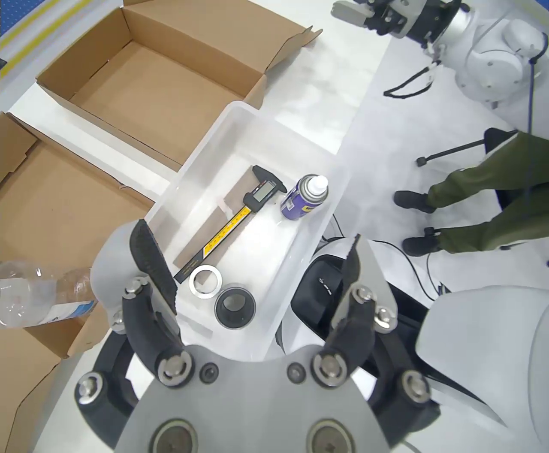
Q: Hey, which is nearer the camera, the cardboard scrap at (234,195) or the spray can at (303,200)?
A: Pretty sure it's the spray can.
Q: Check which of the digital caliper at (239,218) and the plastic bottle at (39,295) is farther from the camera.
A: The digital caliper lies farther out.
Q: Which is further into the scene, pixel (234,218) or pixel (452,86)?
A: Pixel (452,86) lies farther out.
